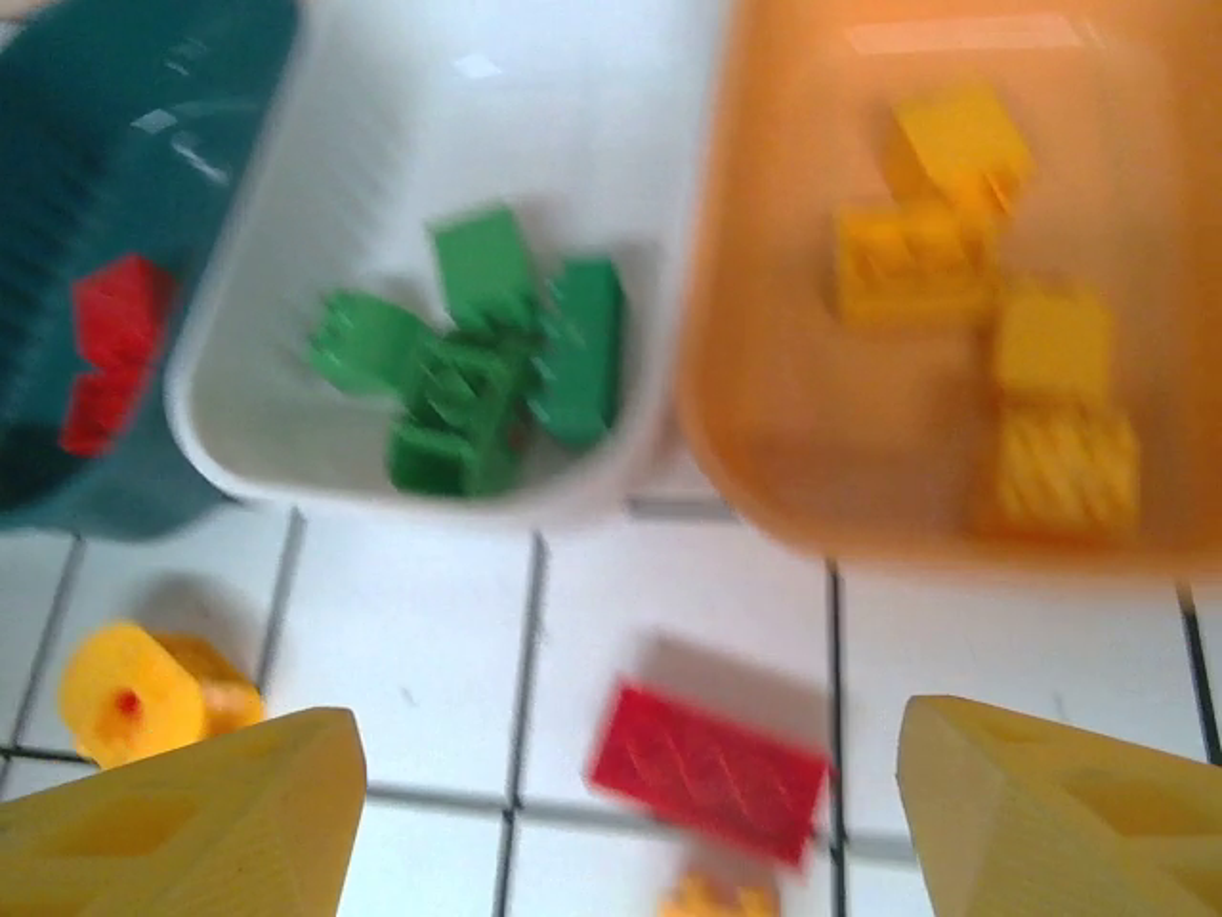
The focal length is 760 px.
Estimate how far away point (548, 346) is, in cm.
25.5
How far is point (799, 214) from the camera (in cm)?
28.6
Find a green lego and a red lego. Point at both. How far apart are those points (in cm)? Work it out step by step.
Green lego: at (482, 249), depth ~ 27.1 cm
Red lego: at (711, 774), depth ~ 20.9 cm
Offset across the image ~ 18.0 cm
Depth offset = 27.1 - 20.9 = 6.2 cm
Total distance = sqrt(offset across the image**2 + depth offset**2) = sqrt(18.0**2 + 6.2**2) = 19.0 cm
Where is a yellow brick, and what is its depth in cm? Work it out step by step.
Position in the image: (957, 148)
Opposite edges: (893, 133), (1030, 157)
Span in the image = sqrt((1030 - 893)**2 + (157 - 133)**2) = 139 px
Actual span ~ 4.4 cm
Distance from the camera = focal length * actual span / span in the image = 760 * 4.4 / 139 = 24.1 cm
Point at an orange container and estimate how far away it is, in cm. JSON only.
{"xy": [842, 438], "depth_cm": 25.3}
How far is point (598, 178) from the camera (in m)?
0.313
